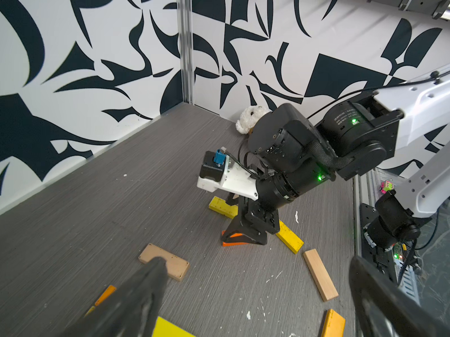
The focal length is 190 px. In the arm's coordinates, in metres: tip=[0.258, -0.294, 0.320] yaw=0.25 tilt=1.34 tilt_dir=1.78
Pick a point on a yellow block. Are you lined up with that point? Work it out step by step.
Yellow block: at (335, 322)
Spot straight below the gripper: below the image
Error right in the image ≈ 0.198 m
Error up in the image ≈ 0.045 m
Image right, in the arm's axes = (cos(yaw), sin(yaw)) = (cos(0.25), sin(0.25)) = (0.969, 0.247)
Image up, in the arm's axes = (-sin(yaw), cos(yaw)) = (-0.247, 0.969)
Move = error right * image right + error up * image up = 0.198 * (0.969, 0.247) + 0.045 * (-0.247, 0.969) = (0.181, 0.093) m
Target = tip + move = (0.258, -0.294) + (0.181, 0.093) = (0.439, -0.201) m
Distance to move = sqrt(0.181^2 + 0.093^2) = 0.203 m
Lined up (within 0.02 m)? 0.203 >= 0.02, so no
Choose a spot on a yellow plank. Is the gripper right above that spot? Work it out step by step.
Yellow plank: at (288, 236)
Spot straight below the gripper: below the image
Error right in the image ≈ 0.131 m
Error up in the image ≈ 0.191 m
Image right, in the arm's axes = (cos(yaw), sin(yaw)) = (cos(0.25), sin(0.25)) = (0.969, 0.247)
Image up, in the arm's axes = (-sin(yaw), cos(yaw)) = (-0.247, 0.969)
Move = error right * image right + error up * image up = 0.131 * (0.969, 0.247) + 0.191 * (-0.247, 0.969) = (0.080, 0.217) m
Target = tip + move = (0.258, -0.294) + (0.080, 0.217) = (0.338, -0.077) m
Distance to move = sqrt(0.080^2 + 0.217^2) = 0.231 m
Lined up (within 0.02 m)? 0.231 >= 0.02, so no
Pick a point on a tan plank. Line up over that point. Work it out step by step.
Tan plank: at (319, 274)
Spot straight below the gripper: below the image
Error right in the image ≈ 0.191 m
Error up in the image ≈ 0.120 m
Image right, in the arm's axes = (cos(yaw), sin(yaw)) = (cos(0.25), sin(0.25)) = (0.969, 0.247)
Image up, in the arm's axes = (-sin(yaw), cos(yaw)) = (-0.247, 0.969)
Move = error right * image right + error up * image up = 0.191 * (0.969, 0.247) + 0.120 * (-0.247, 0.969) = (0.155, 0.163) m
Target = tip + move = (0.258, -0.294) + (0.155, 0.163) = (0.413, -0.131) m
Distance to move = sqrt(0.155^2 + 0.163^2) = 0.225 m
Lined up before the move (within 0.02 m)? 0.225 >= 0.02, so no
